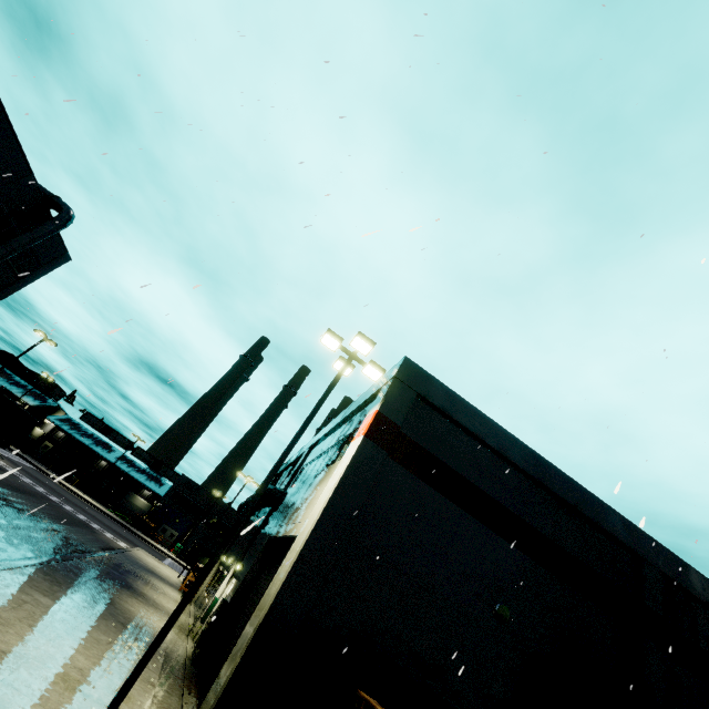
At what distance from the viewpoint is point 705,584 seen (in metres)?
13.2

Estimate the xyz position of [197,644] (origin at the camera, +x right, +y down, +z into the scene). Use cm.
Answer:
(-562, 1038, 1270)

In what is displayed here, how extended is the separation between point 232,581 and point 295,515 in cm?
640

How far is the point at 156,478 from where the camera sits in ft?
218

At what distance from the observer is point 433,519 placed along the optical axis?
420 inches

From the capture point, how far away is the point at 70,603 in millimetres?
10289

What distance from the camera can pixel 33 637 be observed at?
7344 mm

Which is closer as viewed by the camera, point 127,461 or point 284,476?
point 284,476

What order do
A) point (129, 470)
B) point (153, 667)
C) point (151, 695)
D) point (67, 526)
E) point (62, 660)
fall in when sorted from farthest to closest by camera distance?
point (129, 470), point (67, 526), point (153, 667), point (151, 695), point (62, 660)

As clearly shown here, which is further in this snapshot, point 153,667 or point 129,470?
point 129,470

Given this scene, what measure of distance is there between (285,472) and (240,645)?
773 inches

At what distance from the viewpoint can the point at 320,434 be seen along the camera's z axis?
20.1m

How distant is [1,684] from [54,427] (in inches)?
3062

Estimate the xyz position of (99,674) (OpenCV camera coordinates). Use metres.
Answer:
(-5.50, 6.88, 7.63)

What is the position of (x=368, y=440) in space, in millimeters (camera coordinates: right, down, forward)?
(421, 2609, 10773)

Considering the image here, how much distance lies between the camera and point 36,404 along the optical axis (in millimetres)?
56375

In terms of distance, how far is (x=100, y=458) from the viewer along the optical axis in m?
65.4

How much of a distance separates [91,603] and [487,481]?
13.5 meters

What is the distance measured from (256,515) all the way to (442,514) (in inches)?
658

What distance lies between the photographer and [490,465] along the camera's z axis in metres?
12.3

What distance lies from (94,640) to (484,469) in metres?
12.0

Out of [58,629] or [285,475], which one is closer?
[58,629]

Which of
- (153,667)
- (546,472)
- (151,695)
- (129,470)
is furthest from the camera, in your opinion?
(129,470)
